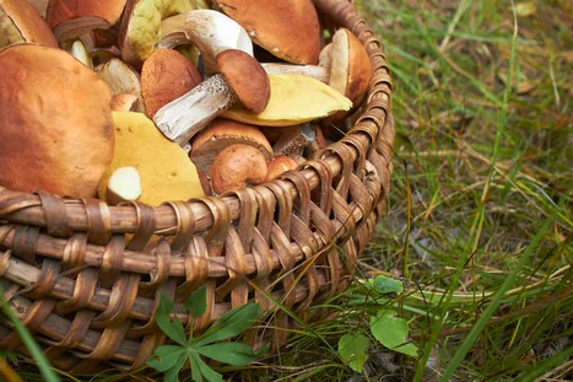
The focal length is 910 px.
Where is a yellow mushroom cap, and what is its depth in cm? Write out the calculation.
Pixel: (292, 102)
Opposite edges: (221, 116), (346, 97)
Size in pixels = √((346 - 221)² + (116 - 97)²) = 126 px
Real size ≈ 8.7 cm
Depth = focal length · real size / size in pixels = 910 · 8.7 / 126 = 62.8 cm
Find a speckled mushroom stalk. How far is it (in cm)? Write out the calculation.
Pixel: (216, 96)
Opposite edges: (161, 130), (263, 69)
Size in pixels = √((263 - 161)² + (130 - 69)²) = 119 px
Real size ≈ 7.9 cm
Depth = focal length · real size / size in pixels = 910 · 7.9 / 119 = 60.4 cm
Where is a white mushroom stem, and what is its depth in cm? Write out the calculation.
Pixel: (205, 35)
Opposite edges: (161, 27), (252, 42)
Size in pixels = √((252 - 161)² + (42 - 27)²) = 92 px
Real size ≈ 6.5 cm
Depth = focal length · real size / size in pixels = 910 · 6.5 / 92 = 64.3 cm
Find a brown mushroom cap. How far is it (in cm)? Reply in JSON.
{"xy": [36, 122], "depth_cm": 51.9}
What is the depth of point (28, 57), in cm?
53.5
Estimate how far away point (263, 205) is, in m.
0.53
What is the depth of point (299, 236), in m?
0.56
